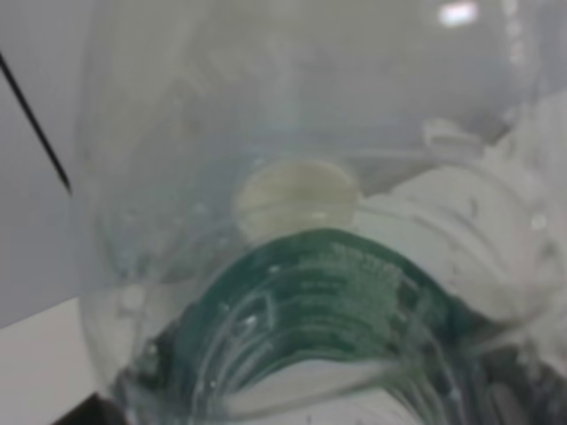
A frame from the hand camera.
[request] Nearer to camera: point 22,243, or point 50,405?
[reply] point 50,405
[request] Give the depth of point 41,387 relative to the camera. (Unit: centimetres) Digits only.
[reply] 32.2
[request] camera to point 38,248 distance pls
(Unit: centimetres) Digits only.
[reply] 36.8
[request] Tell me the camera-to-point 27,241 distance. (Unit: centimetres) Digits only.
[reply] 36.5
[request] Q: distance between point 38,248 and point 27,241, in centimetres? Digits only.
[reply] 0.8
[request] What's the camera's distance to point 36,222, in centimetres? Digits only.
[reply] 36.1
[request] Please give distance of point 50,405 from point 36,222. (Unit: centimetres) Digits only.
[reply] 11.8
